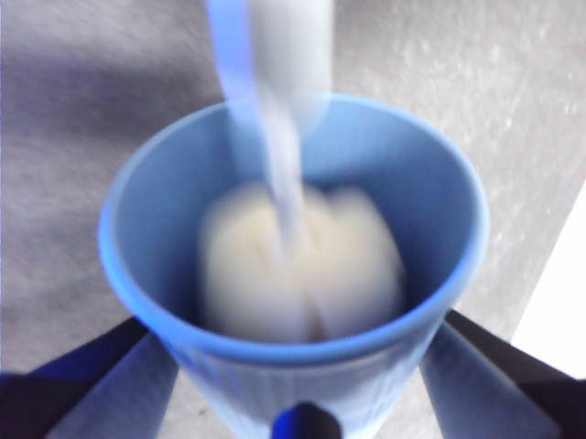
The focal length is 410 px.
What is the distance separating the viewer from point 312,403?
2.86 inches

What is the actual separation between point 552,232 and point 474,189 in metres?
0.65

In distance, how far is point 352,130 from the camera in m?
0.11

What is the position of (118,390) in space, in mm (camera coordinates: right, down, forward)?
(-38, 36, 86)

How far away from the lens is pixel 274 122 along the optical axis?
0.363 feet

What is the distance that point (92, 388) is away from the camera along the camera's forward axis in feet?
0.25

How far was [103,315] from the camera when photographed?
167 mm

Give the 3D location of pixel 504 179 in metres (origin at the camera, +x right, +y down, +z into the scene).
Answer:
(0.199, -0.038, 0.406)

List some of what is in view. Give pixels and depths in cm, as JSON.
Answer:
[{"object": "sponge", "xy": [302, 275], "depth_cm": 10.9}, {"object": "cup", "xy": [293, 358], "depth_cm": 6.0}]

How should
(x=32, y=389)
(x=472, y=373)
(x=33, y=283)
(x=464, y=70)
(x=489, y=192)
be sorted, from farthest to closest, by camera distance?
(x=489, y=192)
(x=464, y=70)
(x=33, y=283)
(x=472, y=373)
(x=32, y=389)

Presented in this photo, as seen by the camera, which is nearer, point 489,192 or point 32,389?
point 32,389

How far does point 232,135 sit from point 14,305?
0.10m

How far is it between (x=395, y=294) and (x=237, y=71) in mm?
104

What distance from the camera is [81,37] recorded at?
123mm

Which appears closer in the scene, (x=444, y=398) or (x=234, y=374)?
(x=234, y=374)

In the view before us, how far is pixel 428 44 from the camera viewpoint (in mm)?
237

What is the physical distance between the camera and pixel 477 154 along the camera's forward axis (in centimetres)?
34.3

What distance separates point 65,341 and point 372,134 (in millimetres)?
140
